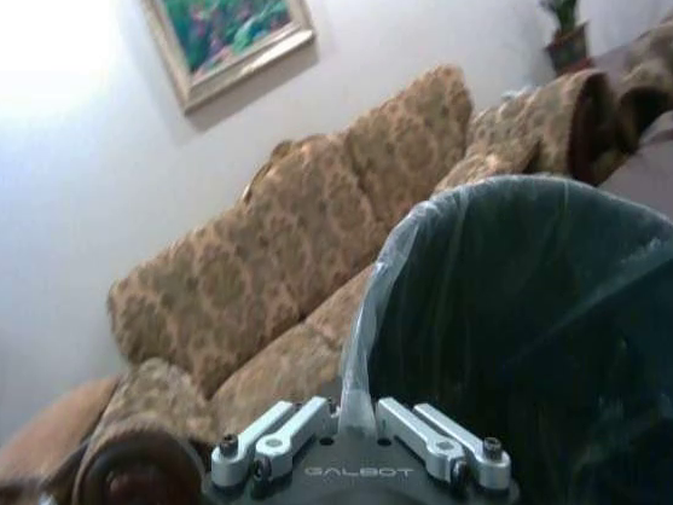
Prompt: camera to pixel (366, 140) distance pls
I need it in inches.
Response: The camera is 81.1 inches from pixel (366, 140).

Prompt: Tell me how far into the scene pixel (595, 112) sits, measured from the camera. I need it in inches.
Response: 67.9 inches, roughly.

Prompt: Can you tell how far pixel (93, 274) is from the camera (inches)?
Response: 74.4 inches.

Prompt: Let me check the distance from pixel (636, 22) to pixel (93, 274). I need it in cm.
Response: Close to 402.4 centimetres.

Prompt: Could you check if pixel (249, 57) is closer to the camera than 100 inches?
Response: yes

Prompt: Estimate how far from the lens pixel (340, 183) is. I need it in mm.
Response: It's about 2002 millimetres away.

